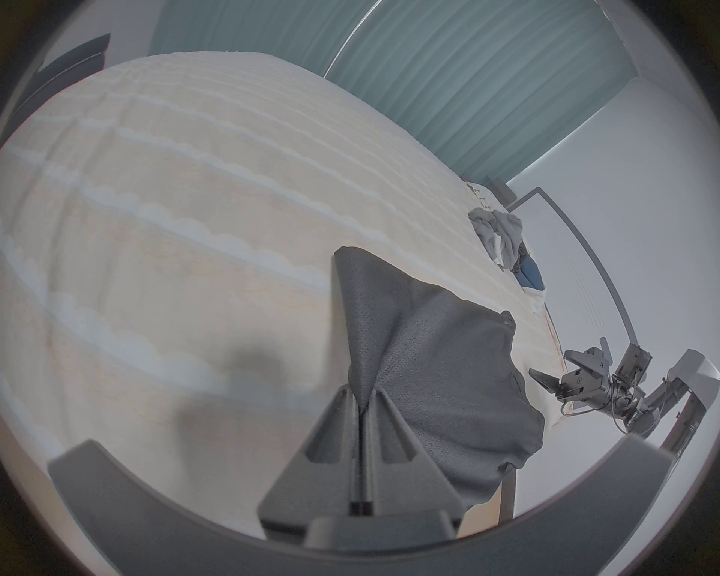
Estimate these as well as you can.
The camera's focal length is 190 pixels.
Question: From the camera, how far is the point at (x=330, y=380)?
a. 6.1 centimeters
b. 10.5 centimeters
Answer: b

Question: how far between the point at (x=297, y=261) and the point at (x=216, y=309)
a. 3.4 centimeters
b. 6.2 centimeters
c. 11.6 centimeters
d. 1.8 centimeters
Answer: b

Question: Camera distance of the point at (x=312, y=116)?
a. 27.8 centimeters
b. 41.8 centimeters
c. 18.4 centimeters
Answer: a

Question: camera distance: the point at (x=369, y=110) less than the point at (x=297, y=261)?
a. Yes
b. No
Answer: b

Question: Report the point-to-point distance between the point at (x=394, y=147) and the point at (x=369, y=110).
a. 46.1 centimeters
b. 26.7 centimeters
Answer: a

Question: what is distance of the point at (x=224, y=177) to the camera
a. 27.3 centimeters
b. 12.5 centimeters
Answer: b

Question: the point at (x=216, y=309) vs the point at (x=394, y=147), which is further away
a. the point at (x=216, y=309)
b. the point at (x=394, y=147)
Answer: b

